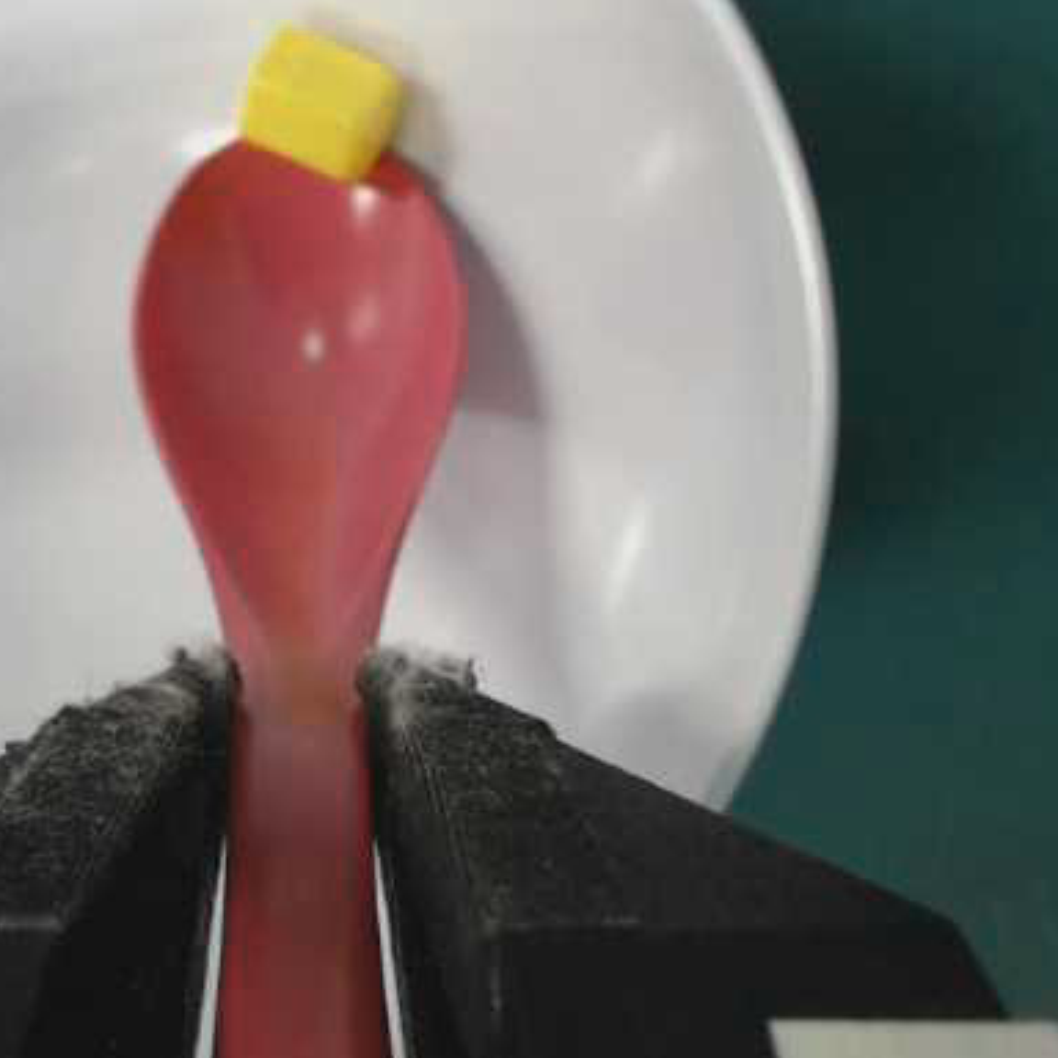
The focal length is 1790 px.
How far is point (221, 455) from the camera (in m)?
0.169
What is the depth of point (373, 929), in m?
0.130
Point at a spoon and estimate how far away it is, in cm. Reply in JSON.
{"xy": [301, 400], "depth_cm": 17.6}
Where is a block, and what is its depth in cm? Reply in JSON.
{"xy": [323, 97], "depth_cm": 20.0}
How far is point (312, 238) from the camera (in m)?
0.195
